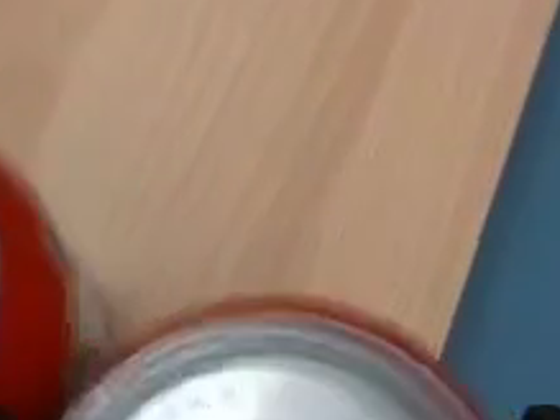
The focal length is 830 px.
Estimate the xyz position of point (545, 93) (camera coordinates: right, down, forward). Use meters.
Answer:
(0.092, -0.040, 0.307)

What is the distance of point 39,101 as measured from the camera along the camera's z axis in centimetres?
24.6

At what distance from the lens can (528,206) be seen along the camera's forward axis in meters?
0.294

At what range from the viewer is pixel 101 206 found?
23.7 cm

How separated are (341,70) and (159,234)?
0.074 meters

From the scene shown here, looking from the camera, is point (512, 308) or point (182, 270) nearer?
point (182, 270)

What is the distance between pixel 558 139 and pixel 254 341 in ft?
0.745

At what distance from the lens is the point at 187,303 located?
0.230 meters

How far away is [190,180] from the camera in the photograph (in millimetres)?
242

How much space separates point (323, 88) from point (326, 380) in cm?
16.4

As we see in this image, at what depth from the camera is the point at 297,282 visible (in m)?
0.235

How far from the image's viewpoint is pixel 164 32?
0.256 meters

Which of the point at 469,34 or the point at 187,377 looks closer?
the point at 187,377

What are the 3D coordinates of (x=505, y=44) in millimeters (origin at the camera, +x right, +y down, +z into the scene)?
(66, -49, 264)

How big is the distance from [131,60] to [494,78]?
109 millimetres

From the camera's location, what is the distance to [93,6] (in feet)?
0.841

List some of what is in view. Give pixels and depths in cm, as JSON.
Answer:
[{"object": "shelf", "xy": [233, 62], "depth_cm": 25.4}]

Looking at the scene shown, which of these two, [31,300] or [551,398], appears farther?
[551,398]
